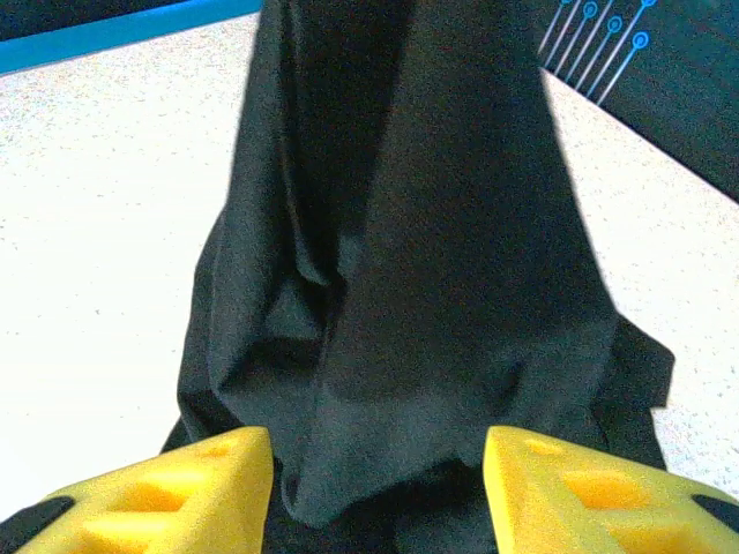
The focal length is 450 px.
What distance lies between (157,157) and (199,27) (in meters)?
0.24

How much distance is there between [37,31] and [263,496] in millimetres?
657

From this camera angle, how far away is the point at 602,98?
0.58 metres

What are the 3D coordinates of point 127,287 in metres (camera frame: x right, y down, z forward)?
(-0.192, 0.005, 0.353)

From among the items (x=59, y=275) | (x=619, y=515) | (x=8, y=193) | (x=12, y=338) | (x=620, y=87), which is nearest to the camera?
(x=619, y=515)

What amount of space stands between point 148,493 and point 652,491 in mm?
77

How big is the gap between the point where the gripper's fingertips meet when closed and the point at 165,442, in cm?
25.3

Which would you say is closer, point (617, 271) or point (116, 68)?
point (617, 271)

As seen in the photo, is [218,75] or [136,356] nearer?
[136,356]

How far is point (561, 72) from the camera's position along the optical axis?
0.60 meters

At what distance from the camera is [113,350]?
325 mm

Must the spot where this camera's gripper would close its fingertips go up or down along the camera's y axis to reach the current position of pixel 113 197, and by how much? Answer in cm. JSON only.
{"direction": "up", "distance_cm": 10.9}

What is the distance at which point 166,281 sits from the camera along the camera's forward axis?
361 mm

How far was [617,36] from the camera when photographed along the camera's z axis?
1.755ft

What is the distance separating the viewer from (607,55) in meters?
0.55

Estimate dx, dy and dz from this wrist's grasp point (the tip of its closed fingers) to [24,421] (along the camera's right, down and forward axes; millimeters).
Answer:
(-227, 57, 199)

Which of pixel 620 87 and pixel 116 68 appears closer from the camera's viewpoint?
pixel 116 68

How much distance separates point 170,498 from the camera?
73 mm

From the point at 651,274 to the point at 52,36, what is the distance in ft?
2.32

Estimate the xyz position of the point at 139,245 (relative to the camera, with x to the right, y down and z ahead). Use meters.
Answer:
(-0.194, -0.030, 0.376)

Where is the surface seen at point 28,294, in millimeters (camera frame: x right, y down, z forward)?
(-260, 10, 339)

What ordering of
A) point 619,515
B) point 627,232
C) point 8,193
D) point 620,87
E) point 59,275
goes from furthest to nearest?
point 620,87
point 627,232
point 8,193
point 59,275
point 619,515

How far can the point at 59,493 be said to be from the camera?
6.6 cm

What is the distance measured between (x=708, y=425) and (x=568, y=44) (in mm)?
479

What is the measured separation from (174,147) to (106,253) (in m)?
0.13

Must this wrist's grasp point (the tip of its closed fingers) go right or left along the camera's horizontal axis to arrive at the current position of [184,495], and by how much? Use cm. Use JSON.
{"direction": "left", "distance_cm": 3.2}

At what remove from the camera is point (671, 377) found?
34.4cm
